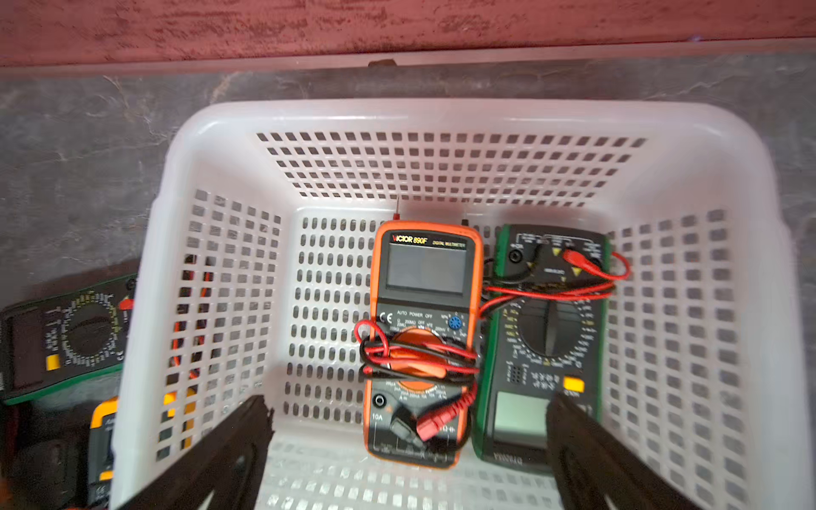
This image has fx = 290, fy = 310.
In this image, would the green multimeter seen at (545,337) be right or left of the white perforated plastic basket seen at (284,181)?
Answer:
right
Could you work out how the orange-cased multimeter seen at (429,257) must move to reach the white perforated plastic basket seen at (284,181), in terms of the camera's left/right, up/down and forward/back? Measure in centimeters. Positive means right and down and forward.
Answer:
-11.8, -5.8, 2.6
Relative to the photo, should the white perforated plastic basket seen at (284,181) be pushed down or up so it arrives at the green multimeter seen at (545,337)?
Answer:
down
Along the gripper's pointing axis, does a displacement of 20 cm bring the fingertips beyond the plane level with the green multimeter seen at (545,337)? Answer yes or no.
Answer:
Yes
